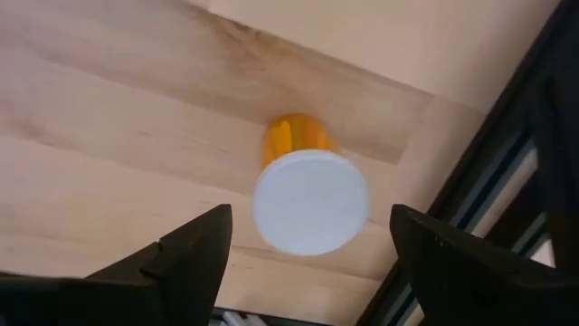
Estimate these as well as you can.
sideways and up-down fingertip shift to the large white cap @ x=310, y=196: 0.2 centimetres left / 0.7 centimetres up
